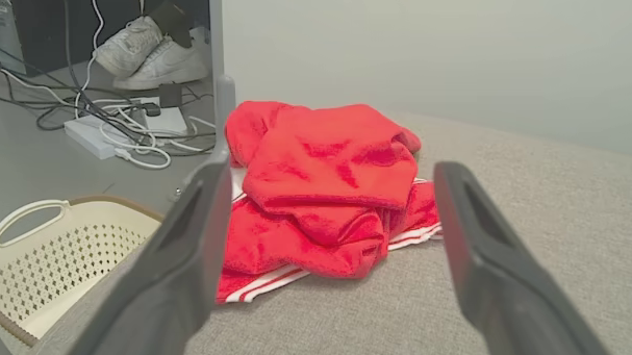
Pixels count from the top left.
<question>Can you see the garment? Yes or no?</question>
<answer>Yes</answer>
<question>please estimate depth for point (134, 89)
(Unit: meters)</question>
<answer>Around 1.540m</answer>
